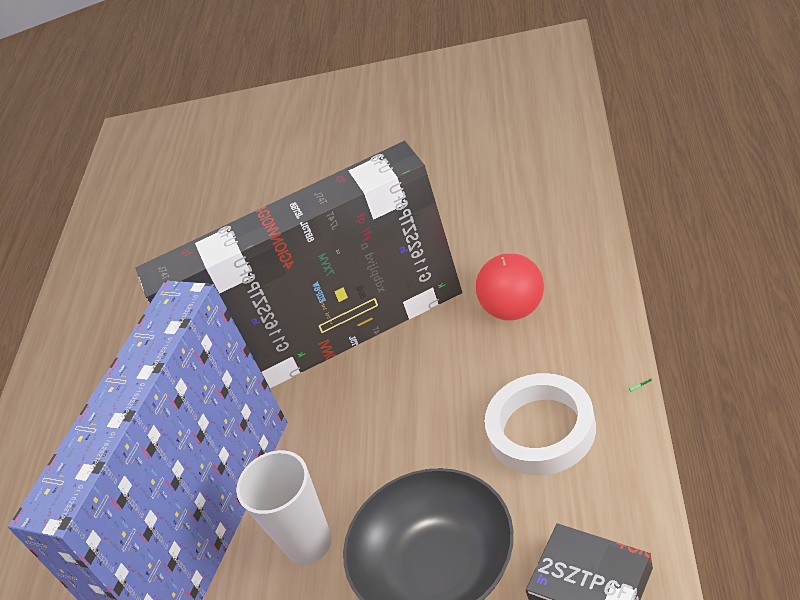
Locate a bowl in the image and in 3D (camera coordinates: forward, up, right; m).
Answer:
(429,539), at (0.949, -0.221, 0.027)

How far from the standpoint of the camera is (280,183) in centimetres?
139.7

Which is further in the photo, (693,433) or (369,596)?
(693,433)

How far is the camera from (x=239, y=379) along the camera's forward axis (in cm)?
100.0

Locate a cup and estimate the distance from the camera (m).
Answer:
(293, 519), 0.906 m

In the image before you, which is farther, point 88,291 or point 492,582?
point 88,291

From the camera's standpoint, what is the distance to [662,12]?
3.00 metres

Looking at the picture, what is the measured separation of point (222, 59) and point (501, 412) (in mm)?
2703

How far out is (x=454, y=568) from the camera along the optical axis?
3.024 ft

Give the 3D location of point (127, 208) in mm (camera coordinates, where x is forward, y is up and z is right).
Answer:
(1446, 129, -383)

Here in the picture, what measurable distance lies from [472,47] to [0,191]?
2188 millimetres

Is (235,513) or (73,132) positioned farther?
(73,132)

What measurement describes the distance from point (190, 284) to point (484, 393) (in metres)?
0.32

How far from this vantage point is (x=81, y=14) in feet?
13.02

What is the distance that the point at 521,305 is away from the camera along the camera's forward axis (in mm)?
1076

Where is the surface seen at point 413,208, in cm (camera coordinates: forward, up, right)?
(106.2, 9.5, 1.4)

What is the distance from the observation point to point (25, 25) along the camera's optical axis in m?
3.99

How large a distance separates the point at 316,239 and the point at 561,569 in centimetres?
40.1

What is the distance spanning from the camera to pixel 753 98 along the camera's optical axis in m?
2.63
